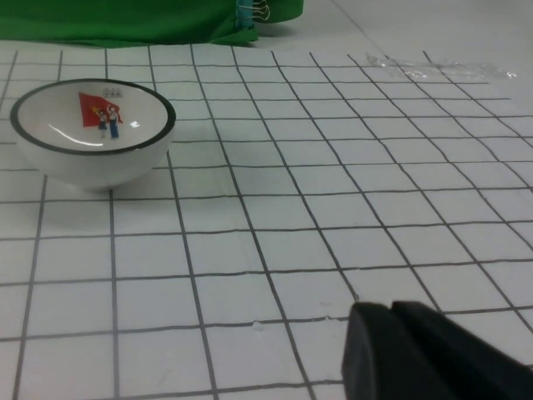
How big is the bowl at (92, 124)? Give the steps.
Actual size ≈ 10.7 cm
Edge pixels: (11, 124), (169, 143)
Size in the image = sqrt((169 - 11)^2 + (143 - 124)^2) = 159 px
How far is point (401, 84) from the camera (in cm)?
60.3
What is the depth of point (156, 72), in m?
0.57
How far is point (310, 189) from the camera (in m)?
0.41
